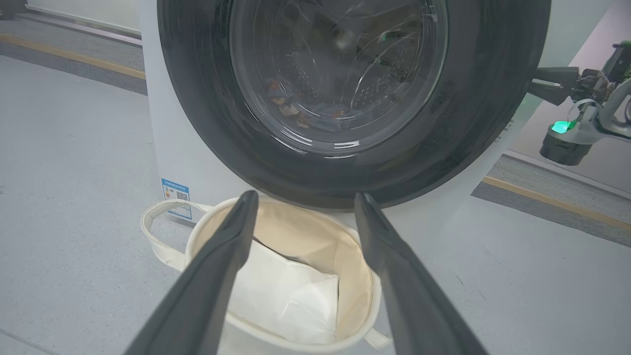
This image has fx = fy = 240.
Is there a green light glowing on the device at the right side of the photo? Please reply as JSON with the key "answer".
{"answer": "yes"}
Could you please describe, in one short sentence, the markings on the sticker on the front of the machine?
The sticker has blue and white areas with small printed markings.
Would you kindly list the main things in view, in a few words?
Washing machine, basket, white item, gripper fingers, robotic arm, floor
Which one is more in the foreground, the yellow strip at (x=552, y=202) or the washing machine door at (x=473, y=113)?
the washing machine door
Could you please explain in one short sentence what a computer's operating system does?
An operating system manages a computer's hardware and lets other programs run on it.
